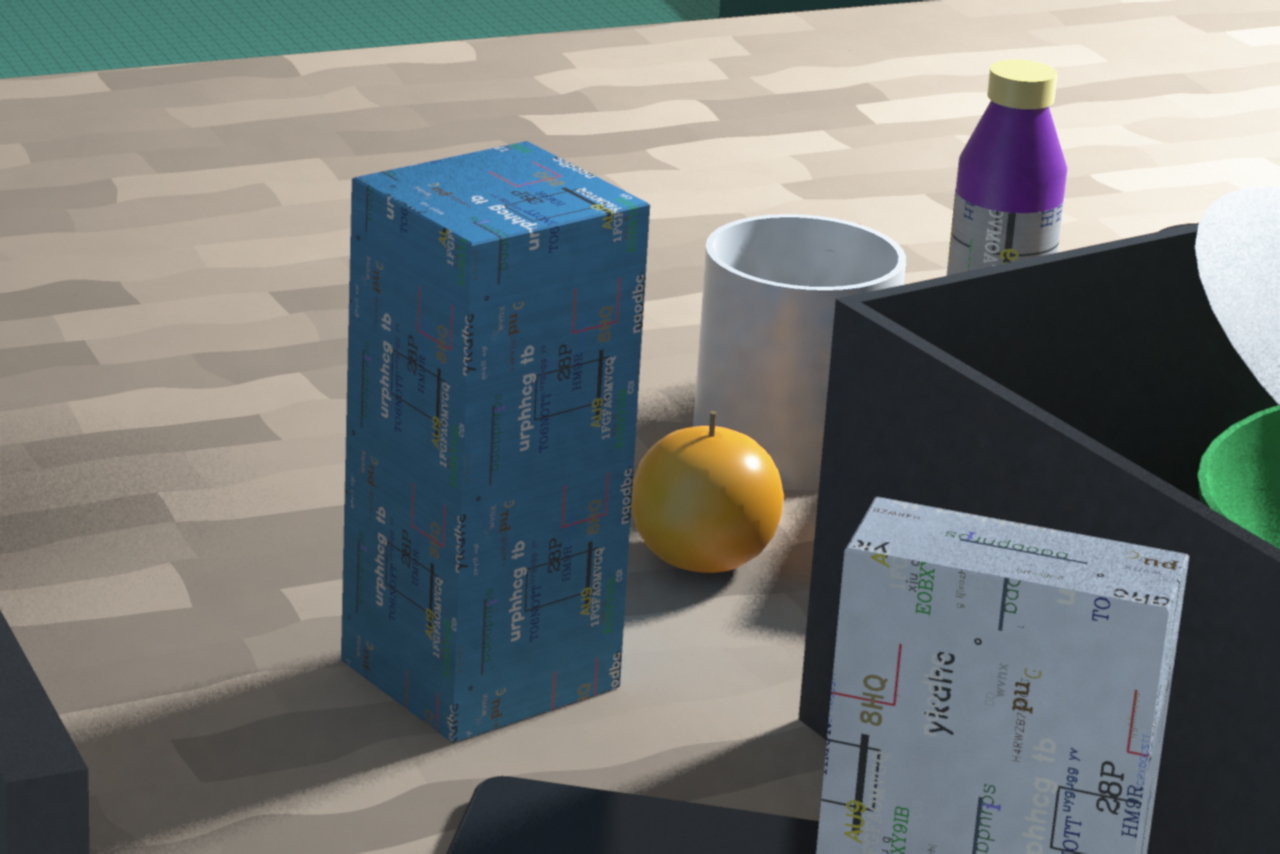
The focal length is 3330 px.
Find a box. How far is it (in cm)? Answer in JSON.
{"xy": [490, 434], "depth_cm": 116.6}
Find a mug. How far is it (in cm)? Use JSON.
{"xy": [781, 328], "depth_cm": 138.9}
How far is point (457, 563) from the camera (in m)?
1.18
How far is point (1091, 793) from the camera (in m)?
0.97
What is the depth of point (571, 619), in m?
1.23
